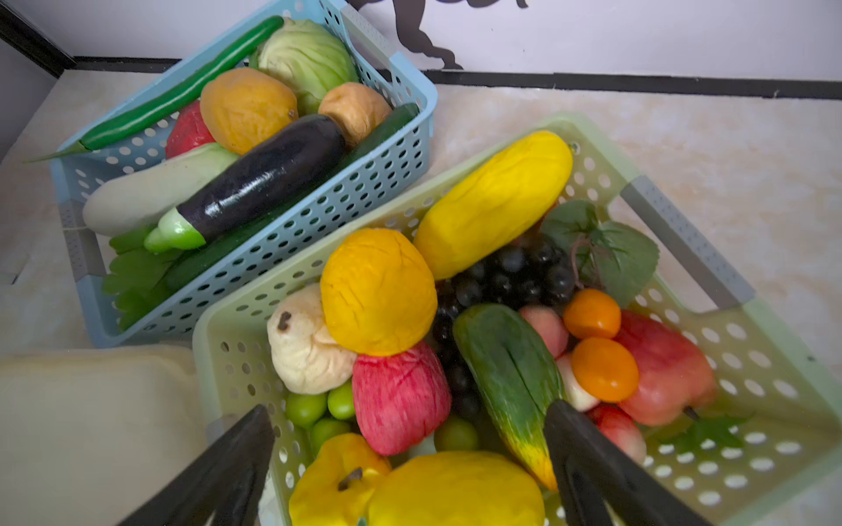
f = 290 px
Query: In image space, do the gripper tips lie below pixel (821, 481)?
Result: No.
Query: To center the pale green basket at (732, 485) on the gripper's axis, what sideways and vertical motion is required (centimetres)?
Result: Move the gripper 15.4 centimetres right and 6.8 centimetres down.
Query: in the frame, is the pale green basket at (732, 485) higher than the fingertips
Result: No.
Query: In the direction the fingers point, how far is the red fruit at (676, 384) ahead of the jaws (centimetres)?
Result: I'd say 5.4 centimetres.
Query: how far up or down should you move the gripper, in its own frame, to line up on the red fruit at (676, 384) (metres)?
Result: The up/down move of the end effector in its own frame that lines it up with the red fruit at (676, 384) is 0.052 metres down.
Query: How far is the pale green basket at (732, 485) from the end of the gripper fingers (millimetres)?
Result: 169 millimetres away.
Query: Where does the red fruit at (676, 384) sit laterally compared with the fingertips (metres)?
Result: It comes to 0.155 metres right.
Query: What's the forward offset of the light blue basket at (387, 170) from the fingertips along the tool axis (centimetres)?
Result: Roughly 18.2 centimetres ahead of the tips.
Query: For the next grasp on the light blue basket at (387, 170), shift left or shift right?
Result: Going by the photo, left.
